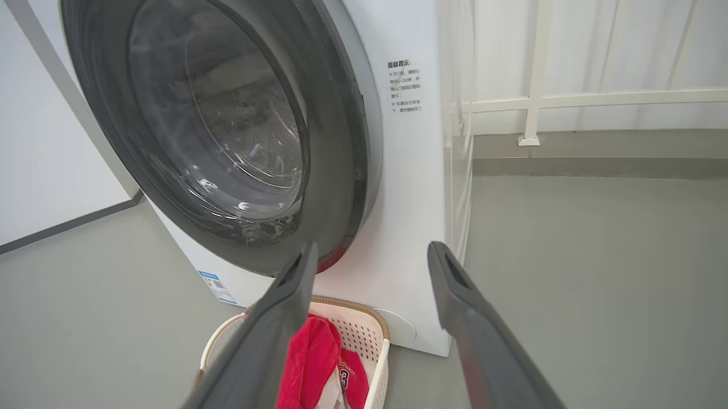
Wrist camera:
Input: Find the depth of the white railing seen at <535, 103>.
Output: 40.1 inches
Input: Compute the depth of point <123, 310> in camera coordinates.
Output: 33.1 inches
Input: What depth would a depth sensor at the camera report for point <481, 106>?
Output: 43.4 inches
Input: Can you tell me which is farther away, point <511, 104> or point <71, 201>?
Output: point <71, 201>
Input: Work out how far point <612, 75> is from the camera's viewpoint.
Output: 36.1 inches
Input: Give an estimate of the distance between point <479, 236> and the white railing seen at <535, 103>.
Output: 23.8 inches
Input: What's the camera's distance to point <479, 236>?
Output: 32.3 inches
